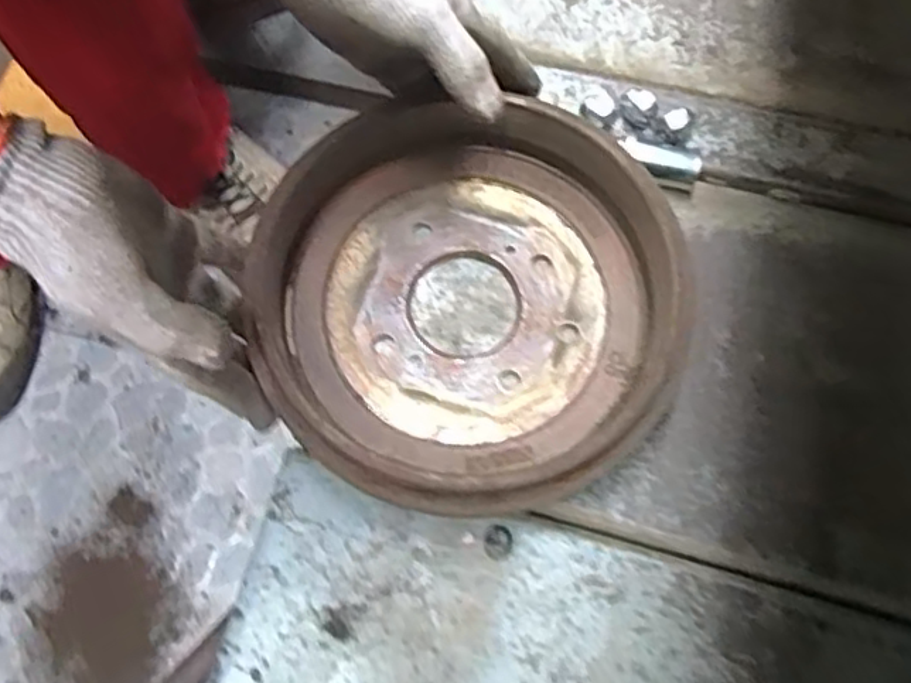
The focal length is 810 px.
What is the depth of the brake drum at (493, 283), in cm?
48.8
